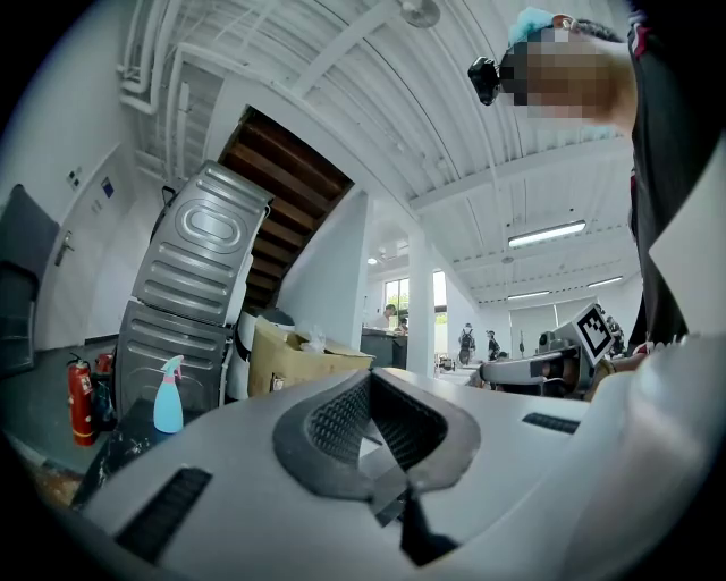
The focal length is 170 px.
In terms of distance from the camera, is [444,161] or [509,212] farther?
[509,212]

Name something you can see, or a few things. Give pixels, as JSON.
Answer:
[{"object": "bottle", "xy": [168, 396]}]

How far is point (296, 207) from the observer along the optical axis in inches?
70.00

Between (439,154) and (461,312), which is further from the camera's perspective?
(461,312)

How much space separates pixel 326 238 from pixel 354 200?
1.848 feet

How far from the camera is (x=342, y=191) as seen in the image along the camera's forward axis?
173.2 centimetres

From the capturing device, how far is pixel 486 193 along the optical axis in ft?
5.466

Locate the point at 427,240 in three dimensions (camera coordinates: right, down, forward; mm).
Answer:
(825, -632, 2151)

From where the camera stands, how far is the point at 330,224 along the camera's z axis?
1.969m

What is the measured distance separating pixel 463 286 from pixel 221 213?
4.390 metres

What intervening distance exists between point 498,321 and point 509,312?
1.447 feet

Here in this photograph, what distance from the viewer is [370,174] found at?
57.12 inches

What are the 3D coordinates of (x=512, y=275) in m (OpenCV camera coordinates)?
(3.500, -0.296, 3.331)

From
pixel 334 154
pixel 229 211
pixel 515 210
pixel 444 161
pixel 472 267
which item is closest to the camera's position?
pixel 229 211

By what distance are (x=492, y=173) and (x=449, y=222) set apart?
1042 millimetres

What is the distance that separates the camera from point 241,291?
80.7cm

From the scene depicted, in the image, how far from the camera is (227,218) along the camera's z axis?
74.1 centimetres

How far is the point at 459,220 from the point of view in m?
2.188
